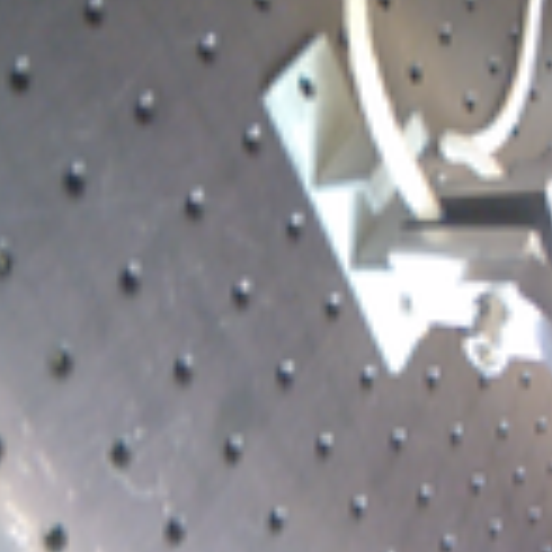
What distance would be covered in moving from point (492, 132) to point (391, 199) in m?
0.07

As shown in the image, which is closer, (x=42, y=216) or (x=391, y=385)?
(x=42, y=216)

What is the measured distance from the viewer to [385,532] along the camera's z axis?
20.8 cm

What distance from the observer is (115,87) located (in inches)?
5.94

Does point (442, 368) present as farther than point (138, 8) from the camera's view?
Yes

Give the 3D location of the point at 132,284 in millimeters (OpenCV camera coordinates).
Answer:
(-38, 2, 157)

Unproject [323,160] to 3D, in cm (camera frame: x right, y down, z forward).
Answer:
(1.5, -2.7, 18.7)

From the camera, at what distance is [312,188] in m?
0.18

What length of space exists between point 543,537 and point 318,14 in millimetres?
221

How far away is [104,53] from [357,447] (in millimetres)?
124

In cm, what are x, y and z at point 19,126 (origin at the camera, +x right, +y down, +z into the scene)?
(-6.3, -2.7, 13.7)

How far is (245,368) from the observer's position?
0.571 feet

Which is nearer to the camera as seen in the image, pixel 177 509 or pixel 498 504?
pixel 177 509

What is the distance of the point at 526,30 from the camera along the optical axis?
258 mm

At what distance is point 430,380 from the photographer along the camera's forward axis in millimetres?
225

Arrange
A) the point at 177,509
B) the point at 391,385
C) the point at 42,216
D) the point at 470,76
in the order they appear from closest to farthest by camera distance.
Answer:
the point at 42,216
the point at 177,509
the point at 391,385
the point at 470,76

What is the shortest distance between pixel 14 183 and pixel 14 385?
3.7 centimetres

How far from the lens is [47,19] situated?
0.14 metres

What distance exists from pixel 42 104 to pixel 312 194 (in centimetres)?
8.4

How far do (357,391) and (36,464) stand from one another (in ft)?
0.35

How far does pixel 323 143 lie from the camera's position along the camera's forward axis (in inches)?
7.34

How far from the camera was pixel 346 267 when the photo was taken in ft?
0.64

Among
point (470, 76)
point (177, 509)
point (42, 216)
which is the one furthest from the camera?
point (470, 76)
